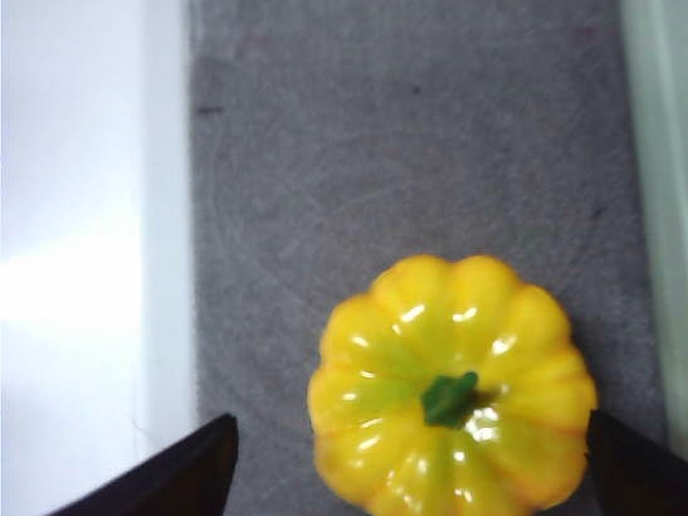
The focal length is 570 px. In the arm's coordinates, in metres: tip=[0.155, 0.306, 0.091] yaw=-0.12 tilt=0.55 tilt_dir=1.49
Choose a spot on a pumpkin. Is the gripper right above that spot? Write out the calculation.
Pumpkin: at (503, 360)
Going straight down, the gripper lands at: (417, 427)
Error right in the image ≈ 0.022 m
Error up in the image ≈ 0.018 m
Image right, in the arm's axes = (cos(yaw), sin(yaw)) = (cos(-0.12), sin(-0.12)) = (0.993, -0.120)
Image up, in the arm's axes = (-sin(yaw), cos(yaw)) = (0.120, 0.993)
Move = error right × image right + error up × image up = 0.022 × (0.993, -0.120) + 0.018 × (0.120, 0.993) = (0.024, 0.015) m
Goal = tip + move = (0.155, 0.306) + (0.024, 0.015) = (0.179, 0.321) m
Distance to move = √(0.024² + 0.015²) = 0.028 m
Lined up (within 0.02 m)? 0.028 ≥ 0.02, so no
